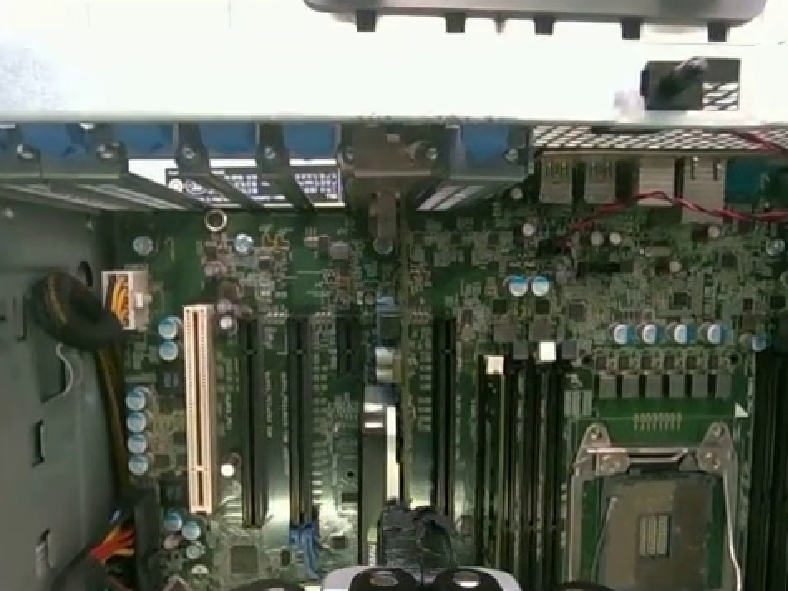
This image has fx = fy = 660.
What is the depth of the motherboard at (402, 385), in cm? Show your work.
Real span ≈ 27.5 cm
Edge pixels: (125, 377), (755, 396)
Apparent span = √((755 − 125)² + (396 − 377)²) = 630 px
Depth = focal length × real span / apparent span = 660 × 27.5 / 630 = 28.8 cm
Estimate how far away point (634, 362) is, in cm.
28.4
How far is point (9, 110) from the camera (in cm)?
12.1
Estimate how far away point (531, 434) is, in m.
0.284
